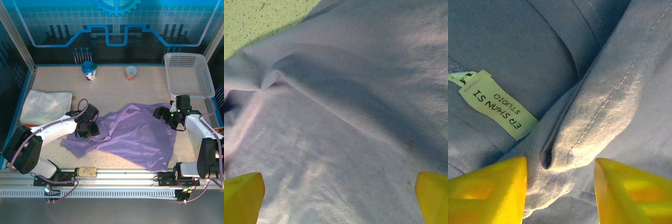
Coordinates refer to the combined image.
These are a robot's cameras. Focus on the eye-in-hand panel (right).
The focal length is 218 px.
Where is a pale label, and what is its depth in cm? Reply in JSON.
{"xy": [492, 102], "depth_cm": 10.5}
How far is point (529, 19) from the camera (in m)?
0.10
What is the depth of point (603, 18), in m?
0.10
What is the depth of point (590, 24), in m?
0.10
